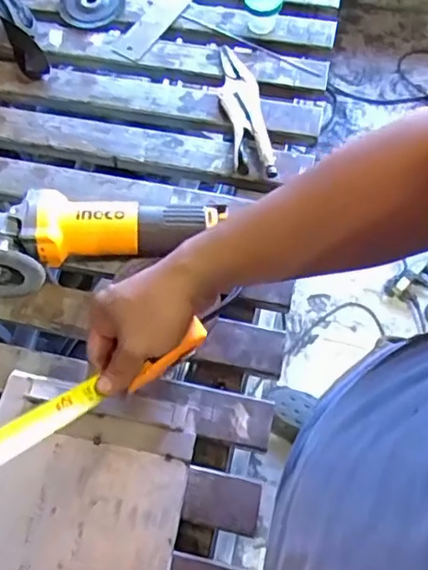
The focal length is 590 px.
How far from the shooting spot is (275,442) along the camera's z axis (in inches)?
57.69

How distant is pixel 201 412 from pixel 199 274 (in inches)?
7.40

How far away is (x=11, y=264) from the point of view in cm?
58.5

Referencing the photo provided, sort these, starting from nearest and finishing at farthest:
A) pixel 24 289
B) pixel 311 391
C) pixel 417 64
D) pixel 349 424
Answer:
pixel 349 424
pixel 24 289
pixel 311 391
pixel 417 64

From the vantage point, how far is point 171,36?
31.04 inches

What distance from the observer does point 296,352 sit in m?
1.514

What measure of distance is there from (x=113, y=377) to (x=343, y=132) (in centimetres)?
145.7

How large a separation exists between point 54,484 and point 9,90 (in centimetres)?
50.4

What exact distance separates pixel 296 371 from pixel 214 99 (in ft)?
3.005

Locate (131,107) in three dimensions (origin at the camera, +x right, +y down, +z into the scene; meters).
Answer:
(-0.108, -0.233, 0.752)

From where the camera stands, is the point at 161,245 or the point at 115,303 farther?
the point at 161,245

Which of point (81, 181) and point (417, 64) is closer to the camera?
point (81, 181)

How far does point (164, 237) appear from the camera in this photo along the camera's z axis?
63.0 cm

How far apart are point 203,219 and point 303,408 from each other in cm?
90.0

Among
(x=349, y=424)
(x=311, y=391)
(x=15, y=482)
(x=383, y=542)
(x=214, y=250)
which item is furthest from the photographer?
(x=311, y=391)

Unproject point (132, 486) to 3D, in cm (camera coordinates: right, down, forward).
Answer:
(-7.8, 19.2, 57.5)

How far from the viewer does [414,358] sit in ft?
1.259

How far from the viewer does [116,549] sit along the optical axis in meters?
0.554

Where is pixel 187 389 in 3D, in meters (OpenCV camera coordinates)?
(-0.028, 0.106, 0.612)

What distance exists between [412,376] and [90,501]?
1.136 feet

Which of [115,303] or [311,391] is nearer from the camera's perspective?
[115,303]

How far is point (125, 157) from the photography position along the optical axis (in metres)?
0.723

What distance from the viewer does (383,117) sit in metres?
1.800
